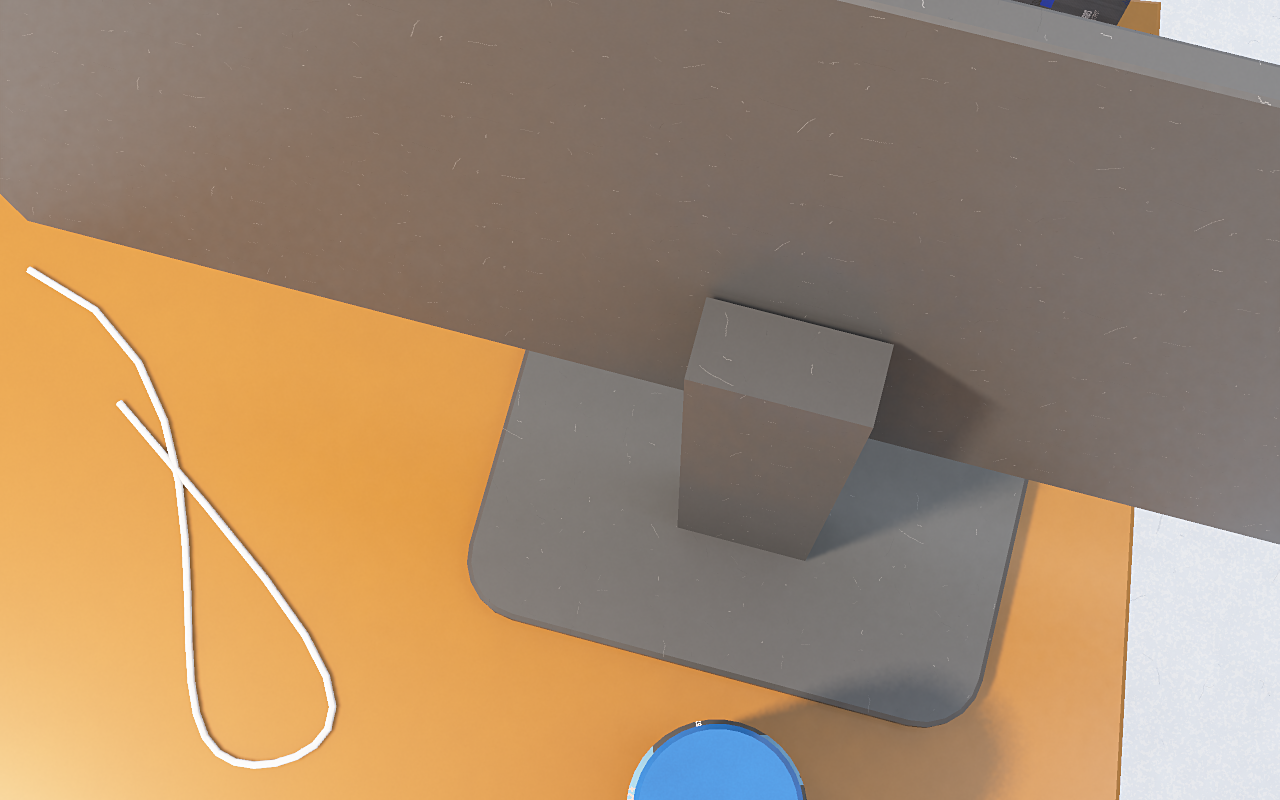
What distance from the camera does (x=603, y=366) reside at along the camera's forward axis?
2.251 ft

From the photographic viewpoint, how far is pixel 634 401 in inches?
32.66

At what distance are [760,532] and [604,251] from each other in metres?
0.252

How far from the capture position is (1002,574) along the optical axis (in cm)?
81.2

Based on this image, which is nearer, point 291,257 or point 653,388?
point 291,257

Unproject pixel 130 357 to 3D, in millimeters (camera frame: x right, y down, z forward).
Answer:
(-220, -18, 844)

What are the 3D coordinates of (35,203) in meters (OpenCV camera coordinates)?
(-0.209, -0.068, 0.676)

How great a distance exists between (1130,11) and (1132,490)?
0.306 meters

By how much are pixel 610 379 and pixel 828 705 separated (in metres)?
0.164

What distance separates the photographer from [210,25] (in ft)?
1.490

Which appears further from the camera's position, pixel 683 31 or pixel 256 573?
pixel 256 573

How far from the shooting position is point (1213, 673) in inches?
67.27

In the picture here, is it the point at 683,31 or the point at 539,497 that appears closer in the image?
the point at 683,31

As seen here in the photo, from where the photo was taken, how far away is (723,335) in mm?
557

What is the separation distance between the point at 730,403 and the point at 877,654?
268 mm

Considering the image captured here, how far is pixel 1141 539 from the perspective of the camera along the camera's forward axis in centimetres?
173.5

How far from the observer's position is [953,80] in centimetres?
37.3

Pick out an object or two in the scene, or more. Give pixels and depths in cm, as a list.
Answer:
- monitor [763, 208]: 47.6 cm
